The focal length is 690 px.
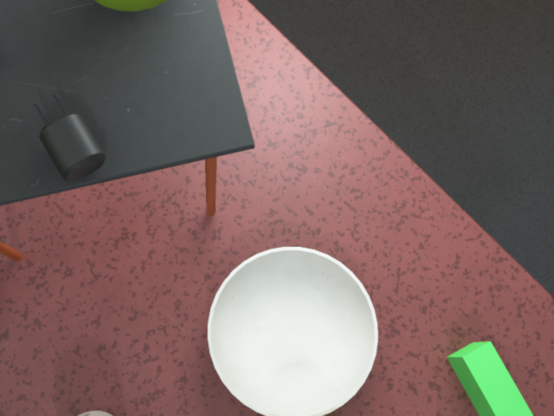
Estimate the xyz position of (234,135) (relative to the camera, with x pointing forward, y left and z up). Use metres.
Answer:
(0.444, 0.027, 0.046)

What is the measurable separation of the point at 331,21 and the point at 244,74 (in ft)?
3.168

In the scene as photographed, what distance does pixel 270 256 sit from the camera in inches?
26.01

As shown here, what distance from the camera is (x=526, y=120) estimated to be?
1.633m

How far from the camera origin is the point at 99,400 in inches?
25.72

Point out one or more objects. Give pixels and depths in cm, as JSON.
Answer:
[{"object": "bowl", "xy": [293, 333], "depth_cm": 68.0}]

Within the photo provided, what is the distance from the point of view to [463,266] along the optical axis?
2.344 feet

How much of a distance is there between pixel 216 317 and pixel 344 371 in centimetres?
13.1

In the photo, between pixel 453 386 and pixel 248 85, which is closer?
pixel 453 386

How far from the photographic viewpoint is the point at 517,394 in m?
0.647

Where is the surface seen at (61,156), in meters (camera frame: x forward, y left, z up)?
(0.404, 0.127, 0.030)

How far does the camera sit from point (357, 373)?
649mm

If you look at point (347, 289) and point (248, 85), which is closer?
point (347, 289)

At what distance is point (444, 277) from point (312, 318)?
14.1 cm

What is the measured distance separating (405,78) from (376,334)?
1.084 metres

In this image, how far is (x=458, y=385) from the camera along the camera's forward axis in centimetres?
68.8

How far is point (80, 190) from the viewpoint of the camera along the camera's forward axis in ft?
2.277

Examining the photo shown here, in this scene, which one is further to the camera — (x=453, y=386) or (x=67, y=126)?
(x=453, y=386)
